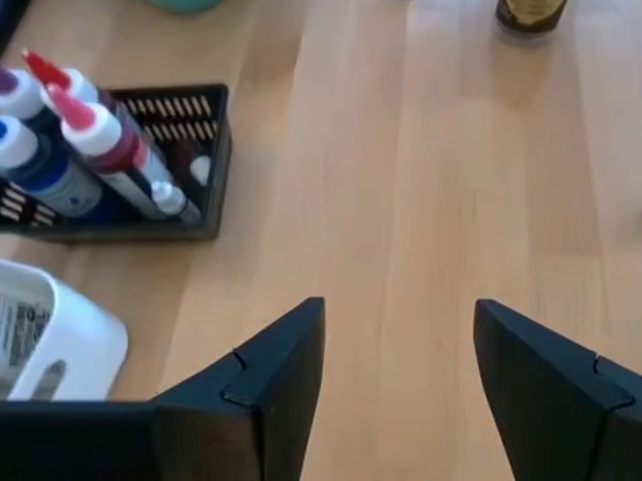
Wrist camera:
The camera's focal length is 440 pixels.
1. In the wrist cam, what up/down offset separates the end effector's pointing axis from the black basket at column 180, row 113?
3.3 cm up
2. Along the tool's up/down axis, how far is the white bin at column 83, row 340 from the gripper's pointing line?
8.0 cm down
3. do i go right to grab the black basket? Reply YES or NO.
NO
